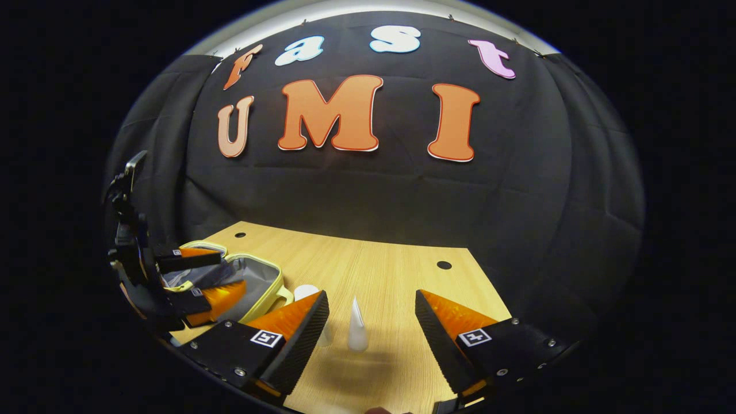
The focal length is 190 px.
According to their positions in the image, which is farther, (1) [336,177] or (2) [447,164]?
(1) [336,177]

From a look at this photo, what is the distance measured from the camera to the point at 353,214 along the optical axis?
0.644m

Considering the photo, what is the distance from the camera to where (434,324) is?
0.295 feet

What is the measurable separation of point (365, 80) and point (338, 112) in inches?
6.05

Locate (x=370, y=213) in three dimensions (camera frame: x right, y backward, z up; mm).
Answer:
(-4, -634, -1)

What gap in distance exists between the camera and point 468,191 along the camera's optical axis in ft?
1.795

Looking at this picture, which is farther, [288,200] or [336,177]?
[288,200]

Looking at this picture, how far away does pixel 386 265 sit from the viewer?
555mm

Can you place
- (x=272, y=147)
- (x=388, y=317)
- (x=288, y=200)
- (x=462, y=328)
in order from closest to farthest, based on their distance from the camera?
1. (x=462, y=328)
2. (x=388, y=317)
3. (x=272, y=147)
4. (x=288, y=200)

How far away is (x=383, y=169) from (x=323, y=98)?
13.39 inches

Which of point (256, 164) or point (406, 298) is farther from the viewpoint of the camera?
point (256, 164)

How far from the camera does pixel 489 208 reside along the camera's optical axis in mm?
557

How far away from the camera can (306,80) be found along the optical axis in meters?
0.453

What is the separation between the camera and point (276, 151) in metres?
0.566

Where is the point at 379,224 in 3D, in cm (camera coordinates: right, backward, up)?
(2.9, -64.9, -4.7)

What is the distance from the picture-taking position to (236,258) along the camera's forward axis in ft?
1.339

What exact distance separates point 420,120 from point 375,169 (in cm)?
22.2

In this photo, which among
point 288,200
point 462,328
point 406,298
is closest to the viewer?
point 462,328

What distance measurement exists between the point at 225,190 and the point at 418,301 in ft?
3.013

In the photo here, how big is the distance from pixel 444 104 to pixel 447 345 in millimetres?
611

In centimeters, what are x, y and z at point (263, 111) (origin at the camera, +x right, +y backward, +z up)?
(-40.2, -50.6, 42.8)

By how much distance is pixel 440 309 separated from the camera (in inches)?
4.15

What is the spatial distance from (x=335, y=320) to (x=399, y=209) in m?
0.431
